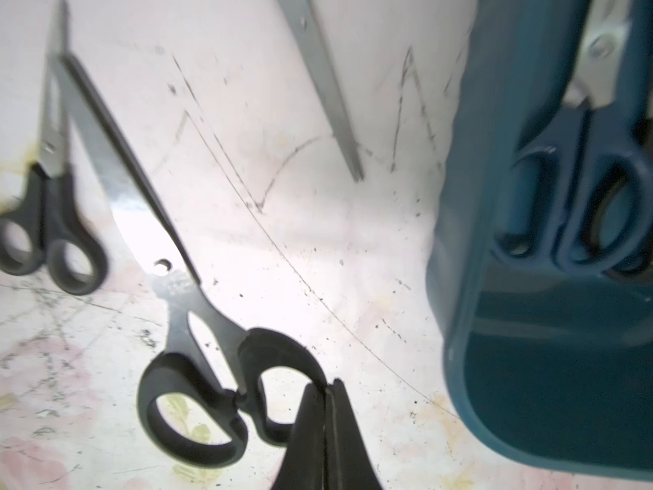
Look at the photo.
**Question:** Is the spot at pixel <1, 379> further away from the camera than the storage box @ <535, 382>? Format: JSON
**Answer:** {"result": true}

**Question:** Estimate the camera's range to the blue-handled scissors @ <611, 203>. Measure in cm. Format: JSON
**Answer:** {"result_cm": 13.5}

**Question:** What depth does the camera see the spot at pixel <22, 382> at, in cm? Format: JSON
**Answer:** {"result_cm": 18.9}

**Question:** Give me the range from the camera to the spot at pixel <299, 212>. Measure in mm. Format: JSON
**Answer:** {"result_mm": 146}

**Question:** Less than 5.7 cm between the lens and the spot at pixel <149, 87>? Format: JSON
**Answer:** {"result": false}

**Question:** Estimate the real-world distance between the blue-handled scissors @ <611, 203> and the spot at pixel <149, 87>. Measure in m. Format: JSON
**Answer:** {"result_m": 0.229}

